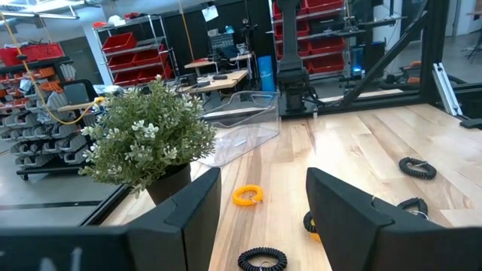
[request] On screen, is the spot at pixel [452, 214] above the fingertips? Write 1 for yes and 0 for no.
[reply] 0
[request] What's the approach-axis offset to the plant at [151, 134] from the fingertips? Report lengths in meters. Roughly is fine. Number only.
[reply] 0.20
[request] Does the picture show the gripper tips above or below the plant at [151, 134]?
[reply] below
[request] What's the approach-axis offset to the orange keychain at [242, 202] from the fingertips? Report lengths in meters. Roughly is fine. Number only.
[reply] 0.26
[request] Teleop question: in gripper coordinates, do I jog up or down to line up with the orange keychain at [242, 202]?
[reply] down
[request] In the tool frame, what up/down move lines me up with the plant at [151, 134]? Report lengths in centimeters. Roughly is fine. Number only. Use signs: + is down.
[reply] 5
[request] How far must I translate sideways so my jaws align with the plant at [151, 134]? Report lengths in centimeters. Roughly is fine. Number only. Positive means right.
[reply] -13
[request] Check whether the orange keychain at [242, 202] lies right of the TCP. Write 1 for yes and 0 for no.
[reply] 0
